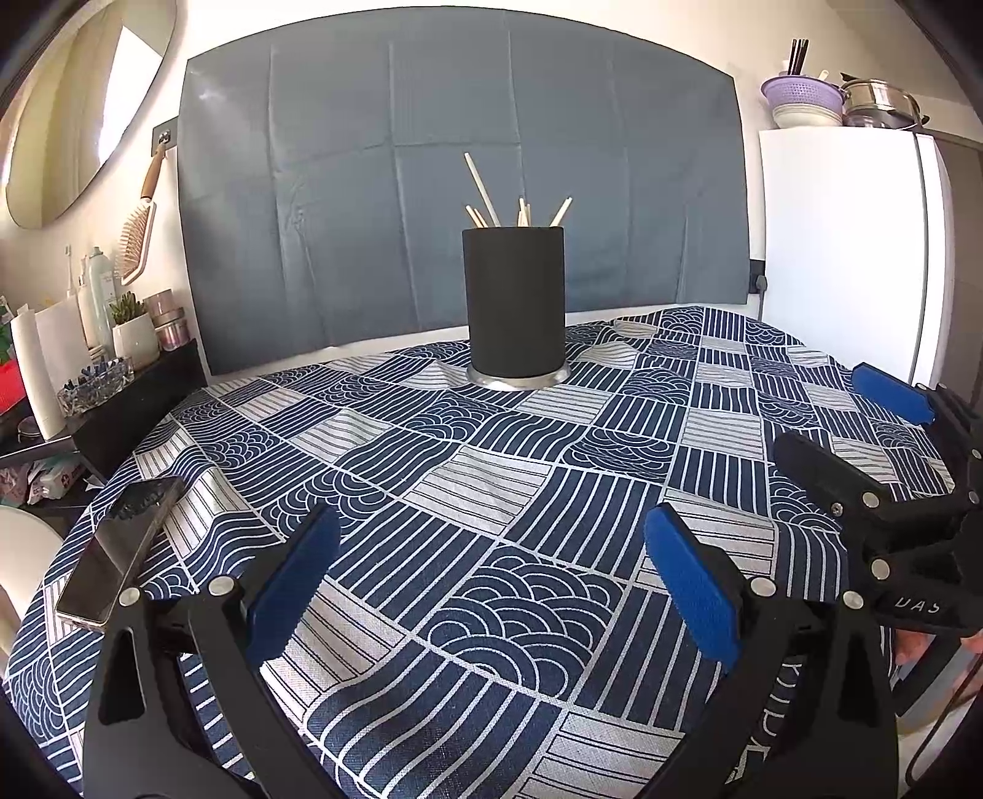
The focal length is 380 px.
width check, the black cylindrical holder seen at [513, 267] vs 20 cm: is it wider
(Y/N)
N
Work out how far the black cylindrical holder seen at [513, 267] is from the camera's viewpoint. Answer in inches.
roughly 13.1 in
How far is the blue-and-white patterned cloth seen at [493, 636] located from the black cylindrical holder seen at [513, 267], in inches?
roughly 11.6 in
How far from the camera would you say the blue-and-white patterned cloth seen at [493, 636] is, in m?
roughly 0.140 m
